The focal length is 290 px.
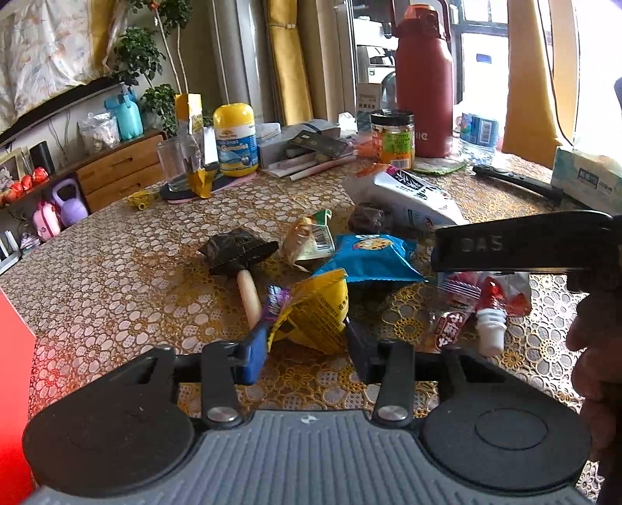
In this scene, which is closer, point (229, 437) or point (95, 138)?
point (229, 437)

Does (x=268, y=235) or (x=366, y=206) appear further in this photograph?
(x=268, y=235)

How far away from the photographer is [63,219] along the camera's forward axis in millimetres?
1103

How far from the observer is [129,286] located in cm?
24.0

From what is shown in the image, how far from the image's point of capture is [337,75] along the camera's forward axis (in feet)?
4.193

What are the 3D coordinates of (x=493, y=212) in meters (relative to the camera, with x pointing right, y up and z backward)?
(0.210, 0.053, -0.281)

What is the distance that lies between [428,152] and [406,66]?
5.74 inches

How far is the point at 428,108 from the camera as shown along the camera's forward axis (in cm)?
38.4

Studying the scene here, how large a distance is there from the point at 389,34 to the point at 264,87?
2.846ft

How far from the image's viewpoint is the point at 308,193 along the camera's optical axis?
35.3 cm

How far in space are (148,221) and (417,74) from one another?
17.65 inches

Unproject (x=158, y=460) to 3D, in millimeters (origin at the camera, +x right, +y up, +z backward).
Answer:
(-29, -39, -40)

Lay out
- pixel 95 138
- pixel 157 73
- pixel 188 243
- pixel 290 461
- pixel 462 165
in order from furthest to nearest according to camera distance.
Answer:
pixel 157 73
pixel 95 138
pixel 462 165
pixel 188 243
pixel 290 461

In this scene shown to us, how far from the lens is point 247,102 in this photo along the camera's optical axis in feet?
4.505

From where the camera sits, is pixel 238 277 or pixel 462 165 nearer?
pixel 238 277

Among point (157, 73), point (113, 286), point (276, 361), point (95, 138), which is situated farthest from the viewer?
point (157, 73)

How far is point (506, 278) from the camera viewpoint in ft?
0.519

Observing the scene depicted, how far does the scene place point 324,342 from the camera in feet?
0.508

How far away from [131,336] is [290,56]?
4.983 feet

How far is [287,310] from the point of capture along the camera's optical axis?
0.149 m

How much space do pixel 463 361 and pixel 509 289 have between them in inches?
4.27

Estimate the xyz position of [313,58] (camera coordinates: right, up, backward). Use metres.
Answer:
(0.023, 1.036, -1.249)

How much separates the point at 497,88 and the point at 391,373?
478 millimetres
